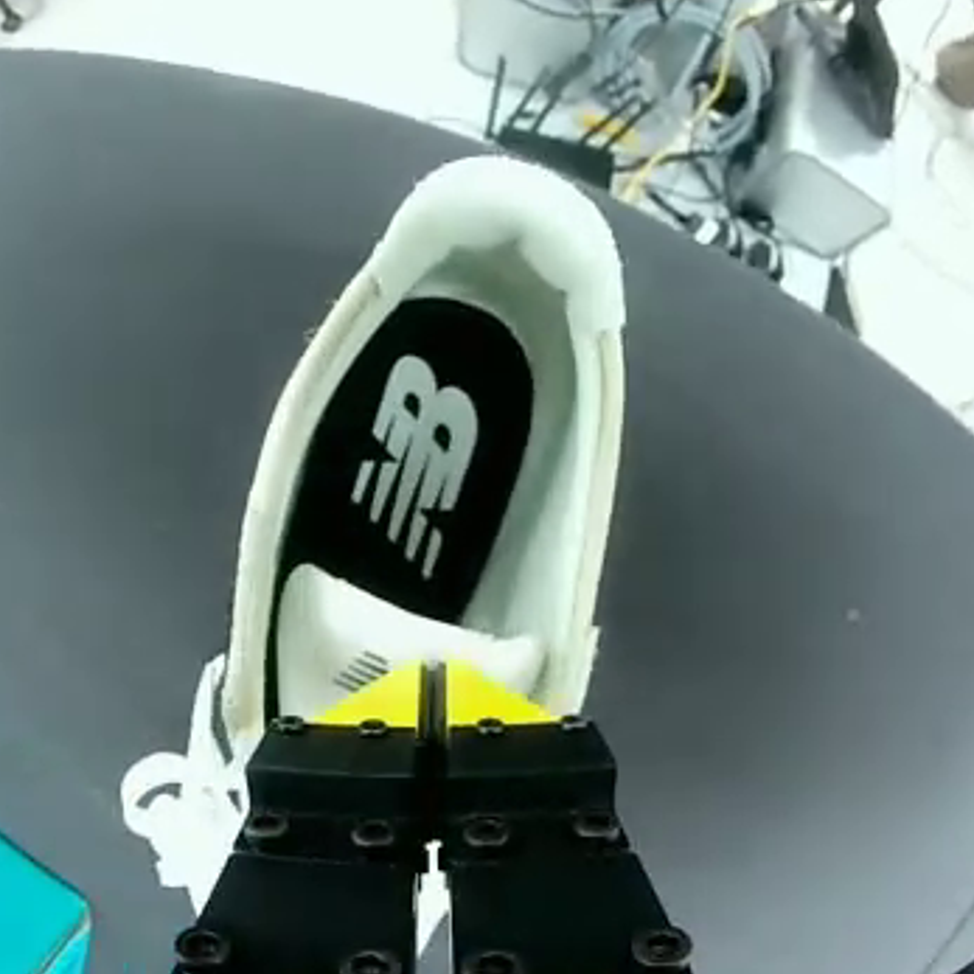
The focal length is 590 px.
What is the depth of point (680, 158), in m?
0.860
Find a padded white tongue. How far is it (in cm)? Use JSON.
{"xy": [341, 635], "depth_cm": 11.9}
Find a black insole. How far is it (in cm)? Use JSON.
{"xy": [416, 453], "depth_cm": 16.6}
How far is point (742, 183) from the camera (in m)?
0.849
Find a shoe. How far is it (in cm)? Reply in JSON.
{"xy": [428, 509], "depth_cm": 16.8}
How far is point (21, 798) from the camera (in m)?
0.194
